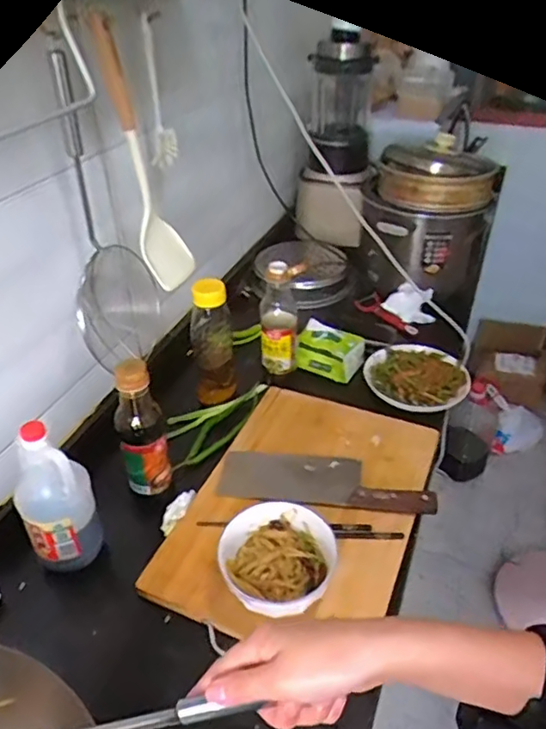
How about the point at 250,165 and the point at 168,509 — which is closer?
the point at 168,509

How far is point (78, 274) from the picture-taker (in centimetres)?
81.1

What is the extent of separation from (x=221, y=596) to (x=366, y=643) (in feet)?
1.201

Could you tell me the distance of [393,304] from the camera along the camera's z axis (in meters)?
1.170

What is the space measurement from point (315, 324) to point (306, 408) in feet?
0.543

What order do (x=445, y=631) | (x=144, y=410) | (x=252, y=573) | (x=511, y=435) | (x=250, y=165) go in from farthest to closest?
(x=511, y=435) > (x=250, y=165) > (x=144, y=410) > (x=252, y=573) > (x=445, y=631)

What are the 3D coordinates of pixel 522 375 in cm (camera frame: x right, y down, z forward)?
(78.6, 3.5, 181.7)

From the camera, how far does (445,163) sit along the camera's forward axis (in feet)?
3.174

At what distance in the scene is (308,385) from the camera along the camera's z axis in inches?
40.21

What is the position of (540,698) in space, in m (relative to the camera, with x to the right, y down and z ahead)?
(0.161, 0.201, 0.350)

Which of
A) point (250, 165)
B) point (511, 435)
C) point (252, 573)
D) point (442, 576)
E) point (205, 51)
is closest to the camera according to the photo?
point (252, 573)

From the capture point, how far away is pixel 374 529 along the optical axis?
77.0 cm

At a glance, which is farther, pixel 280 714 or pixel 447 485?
pixel 447 485

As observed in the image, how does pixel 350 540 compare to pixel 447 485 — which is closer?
pixel 350 540

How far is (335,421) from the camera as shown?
931mm

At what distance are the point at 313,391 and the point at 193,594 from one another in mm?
426

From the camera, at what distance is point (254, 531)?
2.391 ft

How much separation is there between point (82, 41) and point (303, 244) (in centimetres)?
70.2

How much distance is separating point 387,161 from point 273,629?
898 mm

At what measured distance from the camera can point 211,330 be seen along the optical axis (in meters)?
0.930

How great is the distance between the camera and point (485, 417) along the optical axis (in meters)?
1.677

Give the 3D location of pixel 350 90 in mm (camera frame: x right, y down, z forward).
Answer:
(163, -574, 1204)

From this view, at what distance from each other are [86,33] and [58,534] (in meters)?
0.596
